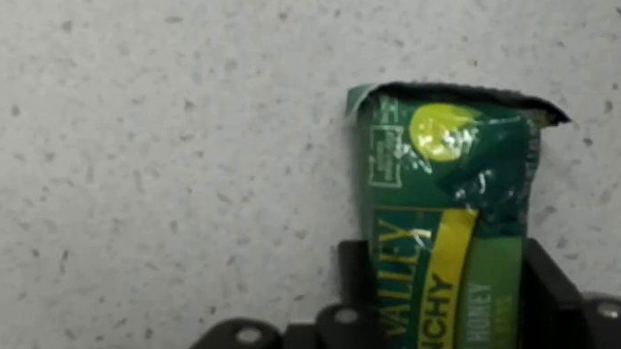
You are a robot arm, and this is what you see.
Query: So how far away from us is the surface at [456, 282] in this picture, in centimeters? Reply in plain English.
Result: From where the picture was taken, the surface at [456, 282] is about 14.2 centimeters away.
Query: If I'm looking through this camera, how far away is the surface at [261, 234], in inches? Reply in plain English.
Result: The z-distance from the camera to the surface at [261, 234] is 6.8 inches.
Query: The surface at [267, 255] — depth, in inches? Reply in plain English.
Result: From the lens, the surface at [267, 255] is about 6.8 inches away.
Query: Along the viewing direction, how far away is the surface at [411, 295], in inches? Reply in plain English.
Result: The surface at [411, 295] is at a depth of 5.6 inches.
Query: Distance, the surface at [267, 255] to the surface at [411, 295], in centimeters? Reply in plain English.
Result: A string stretched from the surface at [267, 255] to the surface at [411, 295] would measure 4.5 centimeters.
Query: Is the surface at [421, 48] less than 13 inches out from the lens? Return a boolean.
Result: True
